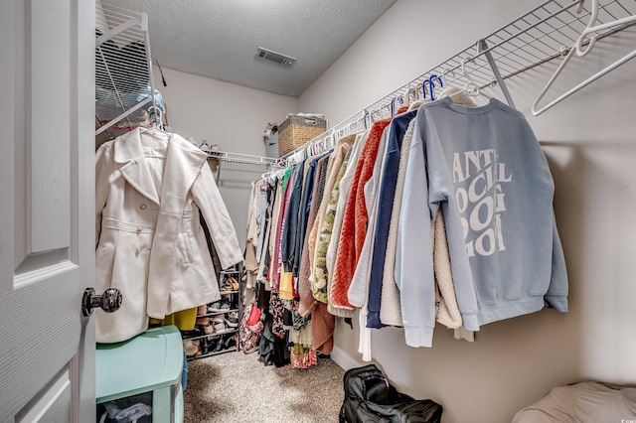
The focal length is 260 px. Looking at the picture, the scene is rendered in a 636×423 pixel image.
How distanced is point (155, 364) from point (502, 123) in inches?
58.5

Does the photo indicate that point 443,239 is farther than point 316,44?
No

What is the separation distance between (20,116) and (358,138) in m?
0.88

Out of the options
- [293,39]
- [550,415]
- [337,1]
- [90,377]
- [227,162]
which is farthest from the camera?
[227,162]

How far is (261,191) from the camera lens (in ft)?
7.02

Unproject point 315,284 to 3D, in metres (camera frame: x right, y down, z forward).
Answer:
(-0.01, 0.30, 1.06)

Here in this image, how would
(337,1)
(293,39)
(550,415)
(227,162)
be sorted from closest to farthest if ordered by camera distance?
(550,415) → (337,1) → (293,39) → (227,162)

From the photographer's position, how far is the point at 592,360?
814 mm

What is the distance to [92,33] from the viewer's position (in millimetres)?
639

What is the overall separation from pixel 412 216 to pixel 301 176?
2.85ft

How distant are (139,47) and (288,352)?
2060 millimetres

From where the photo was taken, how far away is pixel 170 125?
244cm

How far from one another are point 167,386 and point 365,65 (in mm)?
2162

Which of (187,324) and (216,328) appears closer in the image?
(187,324)

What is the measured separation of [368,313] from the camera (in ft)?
2.43

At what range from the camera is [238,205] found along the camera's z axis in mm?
2695

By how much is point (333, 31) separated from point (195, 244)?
5.89 feet

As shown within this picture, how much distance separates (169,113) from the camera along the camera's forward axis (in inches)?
95.7

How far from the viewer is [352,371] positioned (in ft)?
5.07

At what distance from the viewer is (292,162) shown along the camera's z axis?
1.98 meters

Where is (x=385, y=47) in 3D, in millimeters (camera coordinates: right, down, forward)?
(451, -1106, 1740)

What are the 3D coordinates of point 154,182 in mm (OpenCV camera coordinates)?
(-798, -143, 1264)

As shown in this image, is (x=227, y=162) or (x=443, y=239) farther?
(x=227, y=162)
